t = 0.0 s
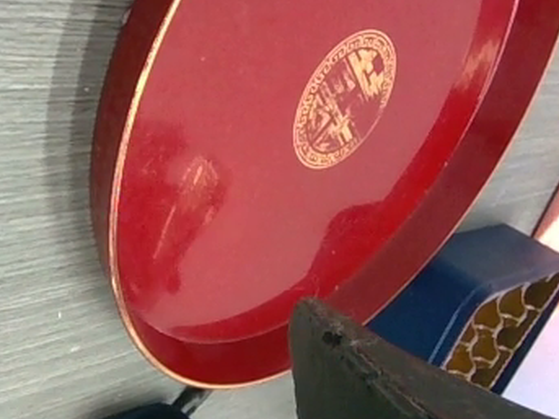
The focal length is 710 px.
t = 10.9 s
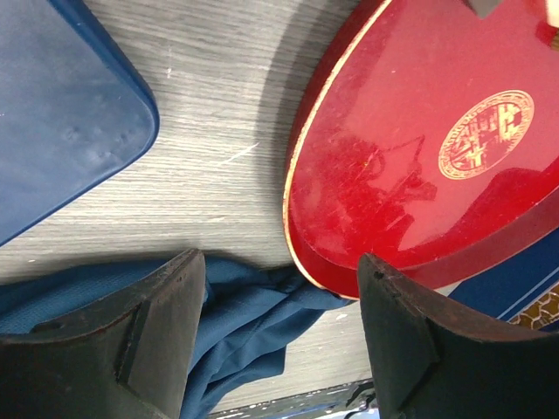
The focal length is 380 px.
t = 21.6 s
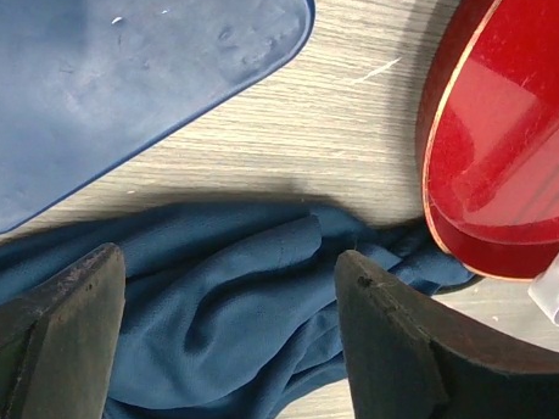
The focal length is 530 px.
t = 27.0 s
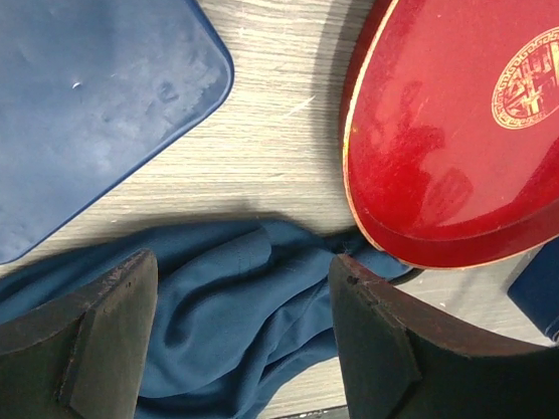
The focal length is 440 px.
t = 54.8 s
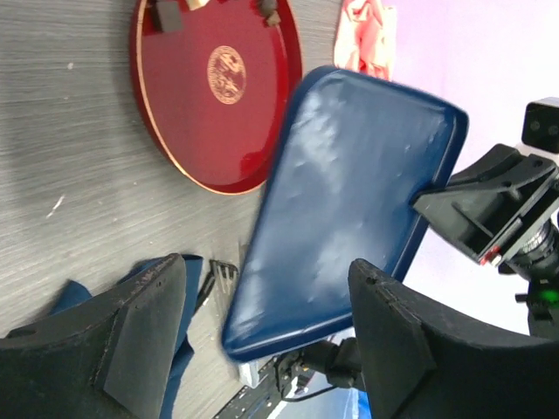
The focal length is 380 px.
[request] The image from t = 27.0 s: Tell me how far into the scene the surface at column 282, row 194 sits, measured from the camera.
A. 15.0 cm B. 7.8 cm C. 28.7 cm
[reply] C.
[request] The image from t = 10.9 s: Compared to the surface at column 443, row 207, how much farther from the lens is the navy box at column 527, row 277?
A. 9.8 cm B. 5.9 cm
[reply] B.
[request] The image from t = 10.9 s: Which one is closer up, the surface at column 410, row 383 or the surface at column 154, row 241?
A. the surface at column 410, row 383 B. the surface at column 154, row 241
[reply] A.
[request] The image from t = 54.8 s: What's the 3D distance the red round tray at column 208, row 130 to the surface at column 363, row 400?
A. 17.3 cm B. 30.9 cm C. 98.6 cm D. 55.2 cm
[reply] C.
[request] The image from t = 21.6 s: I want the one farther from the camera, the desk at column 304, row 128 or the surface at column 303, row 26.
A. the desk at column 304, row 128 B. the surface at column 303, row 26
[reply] A.
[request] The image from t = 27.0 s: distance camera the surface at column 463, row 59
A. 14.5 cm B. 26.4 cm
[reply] B.
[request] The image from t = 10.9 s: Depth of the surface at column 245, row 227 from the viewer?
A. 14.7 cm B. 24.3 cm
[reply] B.
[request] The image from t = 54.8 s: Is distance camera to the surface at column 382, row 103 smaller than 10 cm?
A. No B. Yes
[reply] A.
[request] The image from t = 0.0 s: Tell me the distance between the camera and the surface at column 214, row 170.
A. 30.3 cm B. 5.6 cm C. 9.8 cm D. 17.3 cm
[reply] A.
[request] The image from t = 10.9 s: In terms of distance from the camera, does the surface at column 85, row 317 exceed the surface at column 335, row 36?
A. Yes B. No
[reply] B.
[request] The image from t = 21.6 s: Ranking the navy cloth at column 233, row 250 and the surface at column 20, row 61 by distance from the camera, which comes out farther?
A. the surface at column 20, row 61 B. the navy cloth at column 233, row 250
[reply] B.
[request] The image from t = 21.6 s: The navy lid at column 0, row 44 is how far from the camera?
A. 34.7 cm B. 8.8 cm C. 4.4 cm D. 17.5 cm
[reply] D.
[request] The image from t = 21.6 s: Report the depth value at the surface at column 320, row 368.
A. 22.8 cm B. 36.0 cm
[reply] B.
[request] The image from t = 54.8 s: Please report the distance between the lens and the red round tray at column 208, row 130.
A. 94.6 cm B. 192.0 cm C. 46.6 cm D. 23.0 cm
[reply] C.
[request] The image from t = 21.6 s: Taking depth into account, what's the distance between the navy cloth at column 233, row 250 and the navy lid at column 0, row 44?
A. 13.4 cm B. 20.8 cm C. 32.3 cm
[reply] A.
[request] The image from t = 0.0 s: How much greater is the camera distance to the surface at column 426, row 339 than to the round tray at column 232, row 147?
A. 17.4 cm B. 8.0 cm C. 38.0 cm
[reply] A.
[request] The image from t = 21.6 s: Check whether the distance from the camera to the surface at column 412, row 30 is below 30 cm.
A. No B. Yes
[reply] B.
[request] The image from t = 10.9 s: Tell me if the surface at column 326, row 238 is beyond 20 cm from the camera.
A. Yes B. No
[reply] A.
